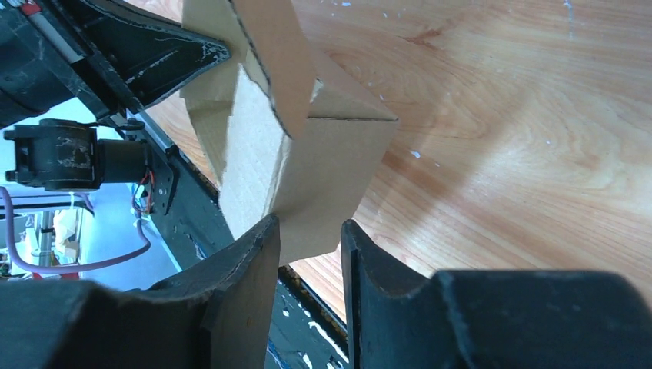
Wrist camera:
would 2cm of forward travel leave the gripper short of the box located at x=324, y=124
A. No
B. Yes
B
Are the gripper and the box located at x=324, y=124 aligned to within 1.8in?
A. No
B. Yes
B
